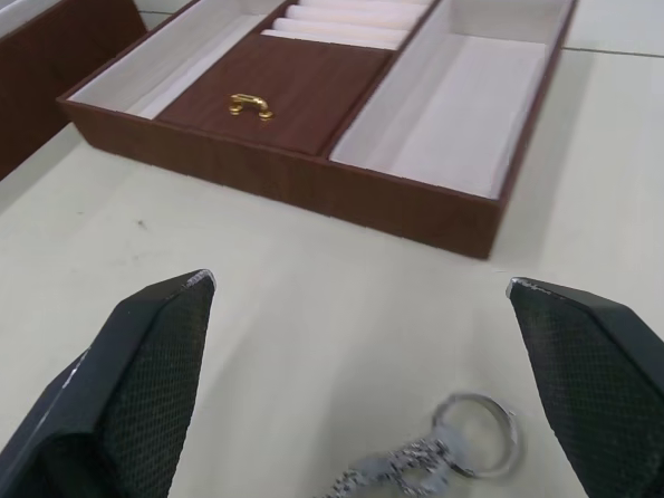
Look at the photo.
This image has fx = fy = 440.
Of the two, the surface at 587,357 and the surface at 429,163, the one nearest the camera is the surface at 587,357.
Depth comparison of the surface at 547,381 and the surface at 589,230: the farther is the surface at 589,230.
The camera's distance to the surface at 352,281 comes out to 153 millimetres.
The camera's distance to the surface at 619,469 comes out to 66 millimetres.
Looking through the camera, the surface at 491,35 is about 238 millimetres away.
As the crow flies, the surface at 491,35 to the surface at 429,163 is 107 millimetres.
